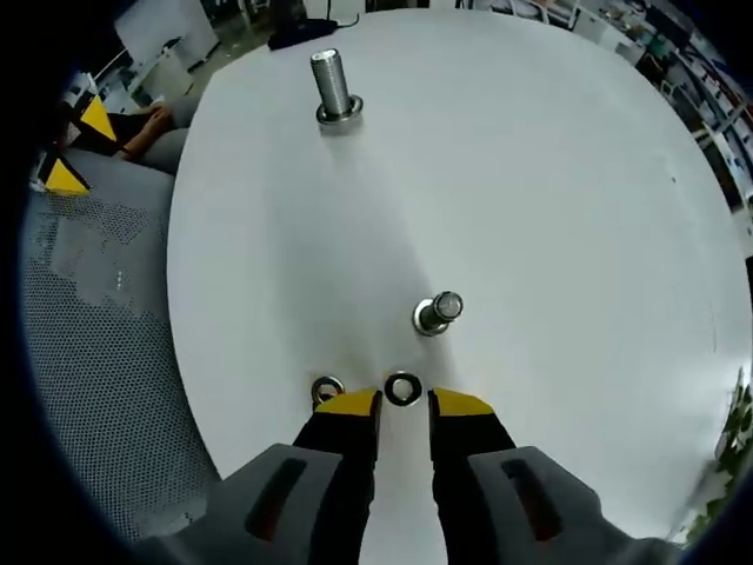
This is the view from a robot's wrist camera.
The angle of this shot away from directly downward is 14 deg.
